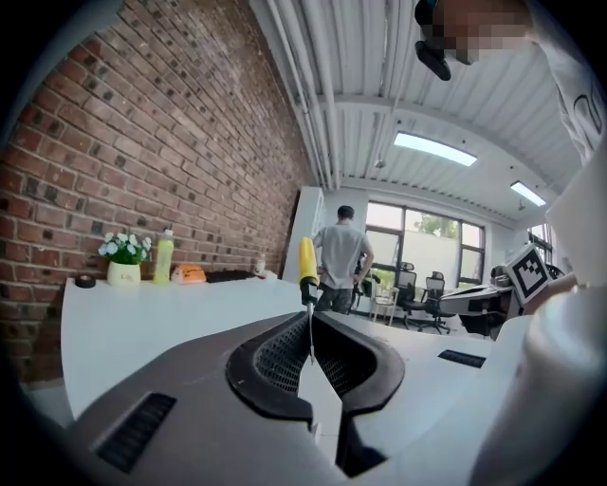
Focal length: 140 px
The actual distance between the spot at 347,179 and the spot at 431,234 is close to 2.38 m.
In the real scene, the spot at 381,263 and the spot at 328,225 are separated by 1.47 m, point to point.
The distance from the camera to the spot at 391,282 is 2.84 m.
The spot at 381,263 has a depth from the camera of 2.98 m.
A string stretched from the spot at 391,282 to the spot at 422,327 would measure 1.13 m.
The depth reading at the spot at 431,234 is 2.77 m.
